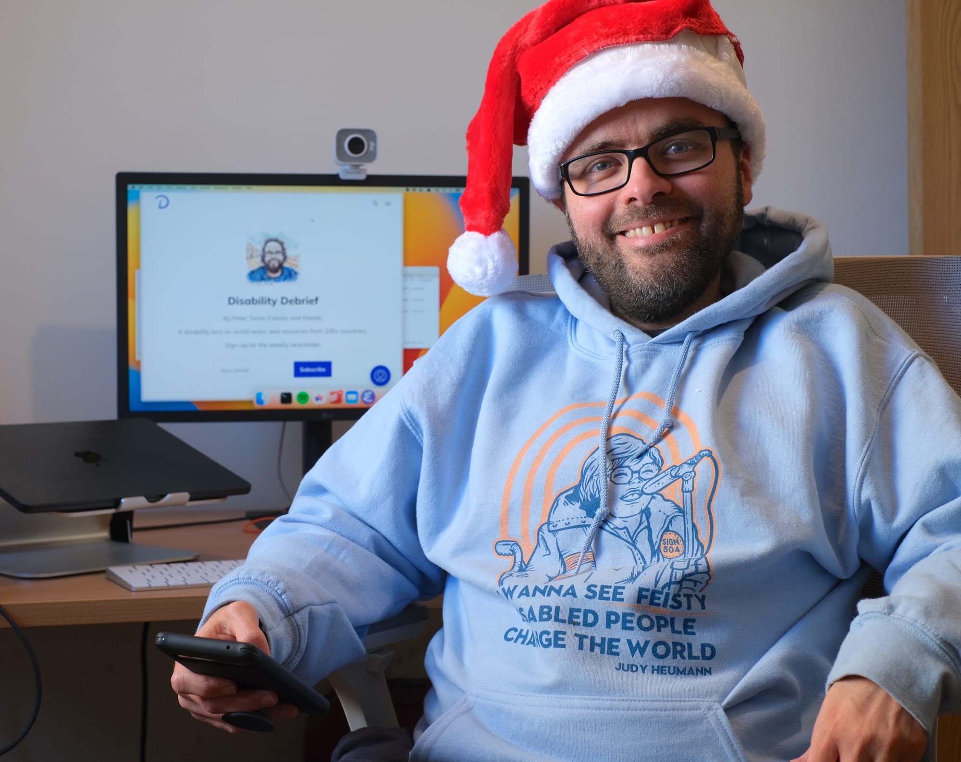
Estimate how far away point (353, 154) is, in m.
1.539
